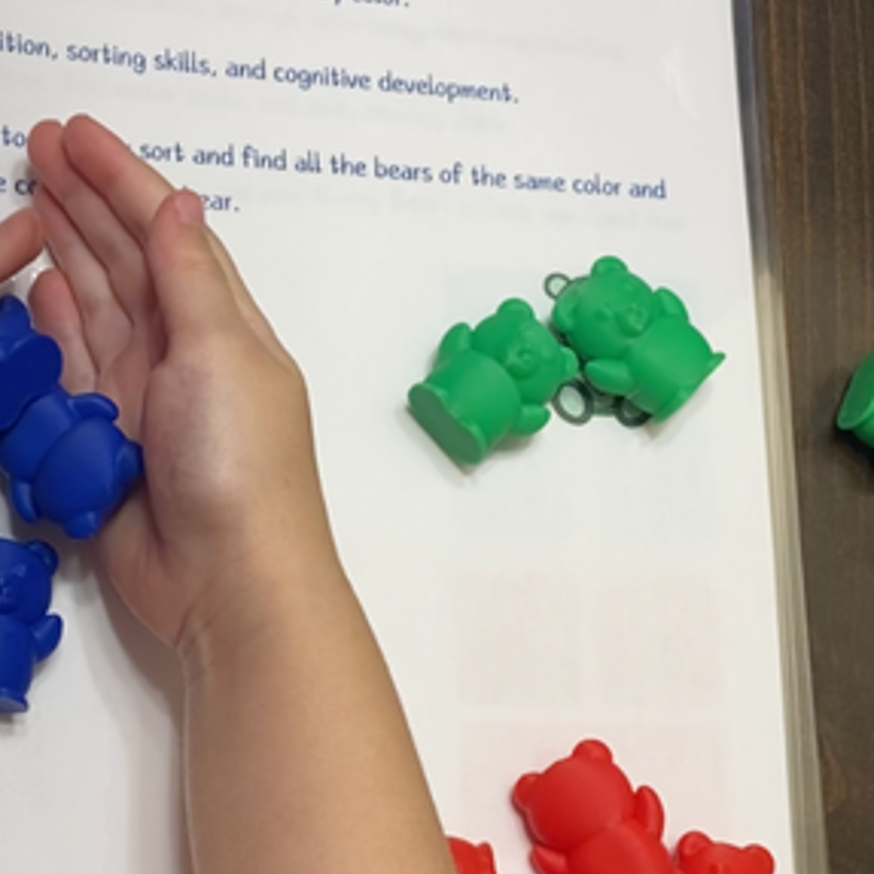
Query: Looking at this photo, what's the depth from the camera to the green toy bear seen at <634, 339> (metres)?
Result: Somewhere near 0.435 m.
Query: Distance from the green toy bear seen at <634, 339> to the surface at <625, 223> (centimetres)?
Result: Somewhere around 3.0 cm.
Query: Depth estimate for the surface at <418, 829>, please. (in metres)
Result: Roughly 0.377 m.
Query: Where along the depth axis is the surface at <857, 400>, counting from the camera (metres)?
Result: 0.453 m.
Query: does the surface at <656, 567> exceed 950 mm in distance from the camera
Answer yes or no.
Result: No.
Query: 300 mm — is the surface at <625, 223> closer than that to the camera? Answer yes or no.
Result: No.
